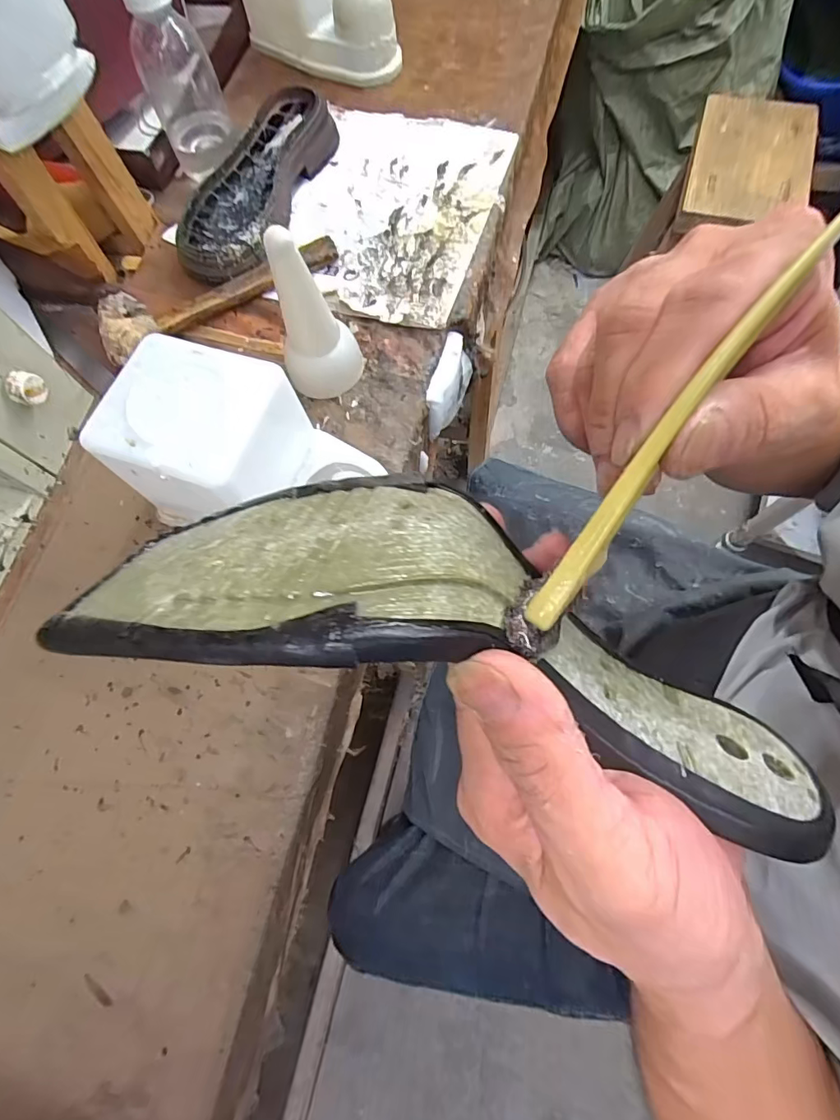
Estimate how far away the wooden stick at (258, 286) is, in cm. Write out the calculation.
Edge pixels: (158, 331), (335, 246)
True size ≈ 19.3 cm
Size in pixels = sqrt((335 - 158)^2 + (331 - 246)^2) = 196 px
Focal length ≈ 490 px
Distance from the camera = focal length * true size / size in pixels = 490 * 19.3 / 196 = 48.2 cm
